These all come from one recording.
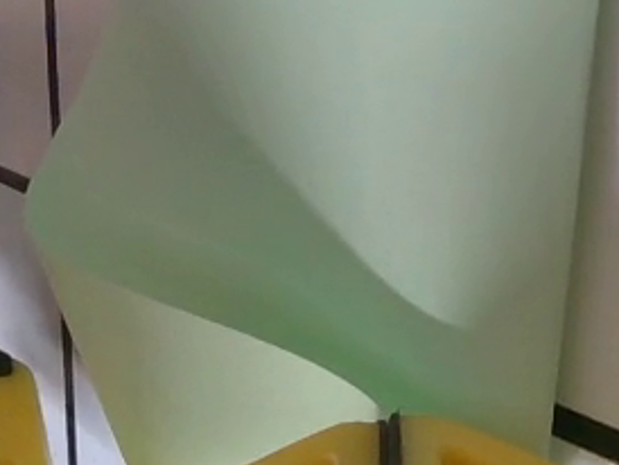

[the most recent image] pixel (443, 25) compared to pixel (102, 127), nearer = pixel (443, 25)
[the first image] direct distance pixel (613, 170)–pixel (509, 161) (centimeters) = 1.2
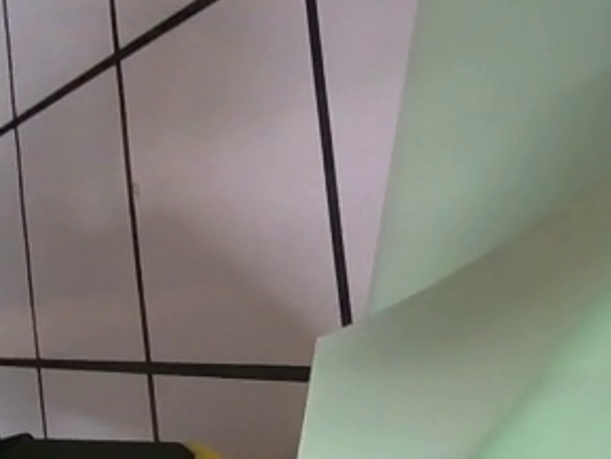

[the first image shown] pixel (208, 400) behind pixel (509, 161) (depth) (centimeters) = 5.2
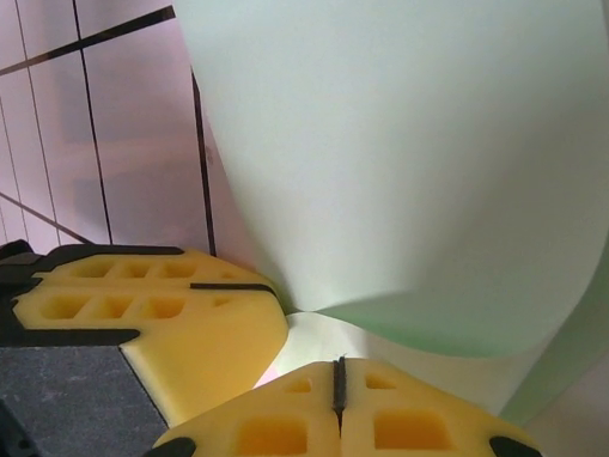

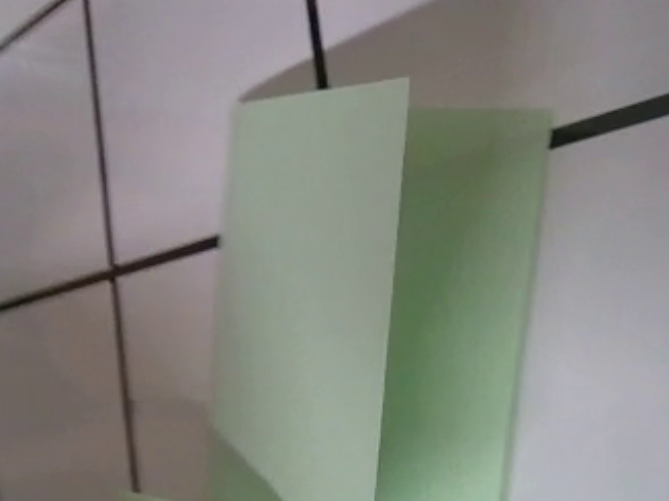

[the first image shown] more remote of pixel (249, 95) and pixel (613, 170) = pixel (249, 95)
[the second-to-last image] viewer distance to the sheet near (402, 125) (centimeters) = 9.1
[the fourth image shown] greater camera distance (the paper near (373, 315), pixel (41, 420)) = pixel (41, 420)
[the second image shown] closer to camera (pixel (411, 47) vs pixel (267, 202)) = pixel (411, 47)
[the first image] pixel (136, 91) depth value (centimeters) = 14.7
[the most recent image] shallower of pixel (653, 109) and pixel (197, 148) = pixel (653, 109)
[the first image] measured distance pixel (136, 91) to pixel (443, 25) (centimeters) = 6.5
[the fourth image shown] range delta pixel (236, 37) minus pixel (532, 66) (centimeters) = 6.1
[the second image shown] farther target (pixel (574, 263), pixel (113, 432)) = pixel (113, 432)
